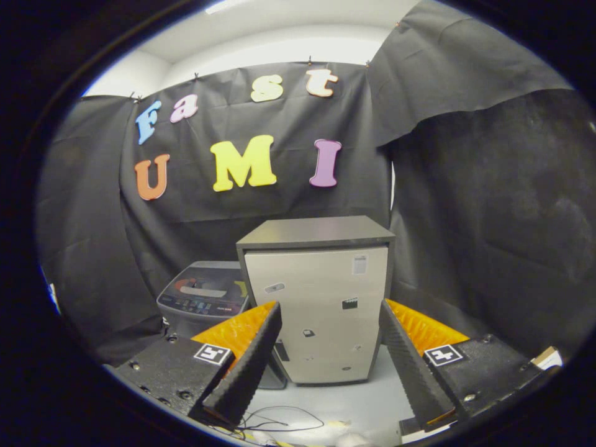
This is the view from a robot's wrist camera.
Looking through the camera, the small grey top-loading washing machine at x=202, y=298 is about 59.6 cm away.
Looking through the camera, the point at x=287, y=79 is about 92.6 cm away.
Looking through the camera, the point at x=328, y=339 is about 51.0 cm away.
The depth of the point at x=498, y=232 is 34.0 cm.
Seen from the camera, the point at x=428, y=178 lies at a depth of 65.6 cm.
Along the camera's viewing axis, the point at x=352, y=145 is 99.4 cm out.
